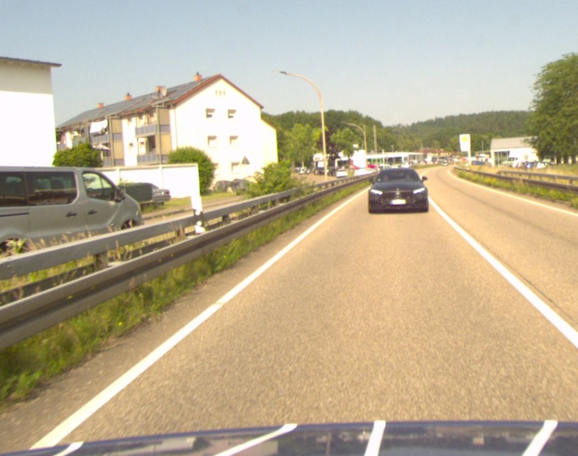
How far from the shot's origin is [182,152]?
139 ft

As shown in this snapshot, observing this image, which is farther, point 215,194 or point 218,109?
point 218,109

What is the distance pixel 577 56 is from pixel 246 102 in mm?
43532

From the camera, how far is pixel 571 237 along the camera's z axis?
9878 millimetres

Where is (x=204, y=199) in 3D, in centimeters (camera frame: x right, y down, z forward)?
(-517, -193, 3465)

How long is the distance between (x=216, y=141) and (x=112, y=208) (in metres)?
39.6

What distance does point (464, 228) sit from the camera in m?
11.9

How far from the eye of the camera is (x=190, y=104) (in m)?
48.0

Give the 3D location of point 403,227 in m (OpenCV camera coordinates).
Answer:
(3.00, 0.00, 12.67)

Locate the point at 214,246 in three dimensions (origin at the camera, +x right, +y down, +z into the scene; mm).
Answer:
(-1006, 236, 7889)

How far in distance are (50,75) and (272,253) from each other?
1456 inches

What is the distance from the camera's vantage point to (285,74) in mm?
25748

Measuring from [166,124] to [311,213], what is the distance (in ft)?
116

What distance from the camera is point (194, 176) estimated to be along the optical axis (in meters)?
37.9

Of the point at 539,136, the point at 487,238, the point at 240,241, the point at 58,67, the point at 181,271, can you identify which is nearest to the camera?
the point at 181,271

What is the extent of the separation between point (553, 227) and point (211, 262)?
814 cm

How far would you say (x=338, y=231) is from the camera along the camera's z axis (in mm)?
12939

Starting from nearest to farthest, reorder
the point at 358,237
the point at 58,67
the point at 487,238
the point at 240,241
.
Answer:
1. the point at 240,241
2. the point at 487,238
3. the point at 358,237
4. the point at 58,67

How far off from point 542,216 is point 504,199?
218 inches

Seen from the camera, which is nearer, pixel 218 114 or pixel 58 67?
pixel 58 67

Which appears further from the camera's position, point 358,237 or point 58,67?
point 58,67

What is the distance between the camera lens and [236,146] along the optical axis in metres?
51.5

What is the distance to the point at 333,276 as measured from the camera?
7819mm
